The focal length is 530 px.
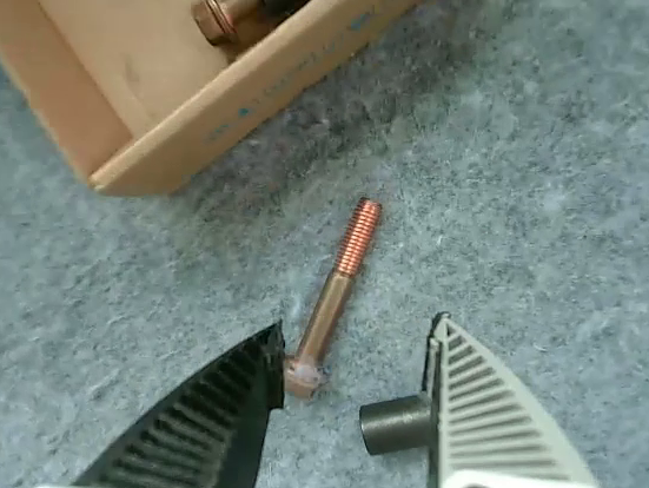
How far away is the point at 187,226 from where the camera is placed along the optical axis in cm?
20.5

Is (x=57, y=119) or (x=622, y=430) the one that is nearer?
(x=57, y=119)

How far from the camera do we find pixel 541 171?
0.18 m

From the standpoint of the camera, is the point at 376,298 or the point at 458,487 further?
the point at 376,298

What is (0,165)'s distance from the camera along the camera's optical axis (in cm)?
21.7

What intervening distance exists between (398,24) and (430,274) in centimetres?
8.8

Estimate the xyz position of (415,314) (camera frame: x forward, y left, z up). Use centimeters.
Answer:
(19.3, -3.3, -2.5)

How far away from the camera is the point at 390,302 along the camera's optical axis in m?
0.19

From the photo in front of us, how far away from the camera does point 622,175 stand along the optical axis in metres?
0.18

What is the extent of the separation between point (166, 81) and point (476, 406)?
0.536 feet

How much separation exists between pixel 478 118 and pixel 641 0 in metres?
0.06

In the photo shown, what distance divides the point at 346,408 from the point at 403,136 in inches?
4.04

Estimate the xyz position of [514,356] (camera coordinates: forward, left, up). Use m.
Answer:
(0.189, -0.067, -0.040)

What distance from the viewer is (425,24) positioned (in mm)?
187

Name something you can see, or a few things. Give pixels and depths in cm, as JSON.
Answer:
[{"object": "copper bolt", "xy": [331, 301], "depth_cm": 18.9}, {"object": "loose sleeve", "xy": [392, 426], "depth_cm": 18.2}]

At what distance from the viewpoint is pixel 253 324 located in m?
0.20

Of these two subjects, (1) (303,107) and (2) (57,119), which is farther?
(1) (303,107)

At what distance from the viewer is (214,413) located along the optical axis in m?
0.10
